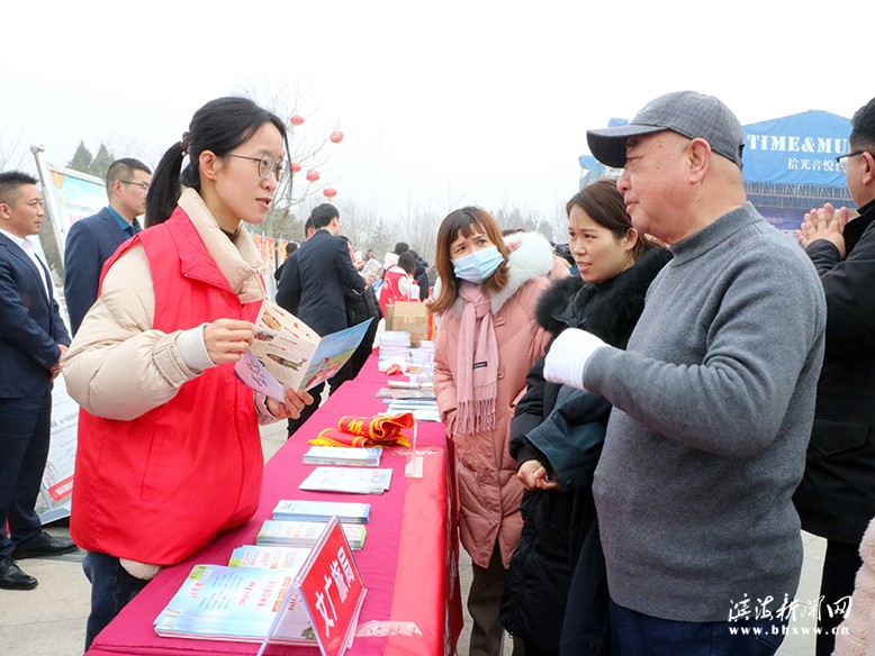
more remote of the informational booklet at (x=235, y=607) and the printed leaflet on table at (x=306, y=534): printed leaflet on table
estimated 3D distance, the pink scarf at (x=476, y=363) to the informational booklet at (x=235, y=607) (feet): 4
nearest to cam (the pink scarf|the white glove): white glove
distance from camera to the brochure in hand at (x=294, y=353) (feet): 5
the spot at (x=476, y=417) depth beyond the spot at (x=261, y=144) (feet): 3
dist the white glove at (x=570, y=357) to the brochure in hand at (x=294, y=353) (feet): 2
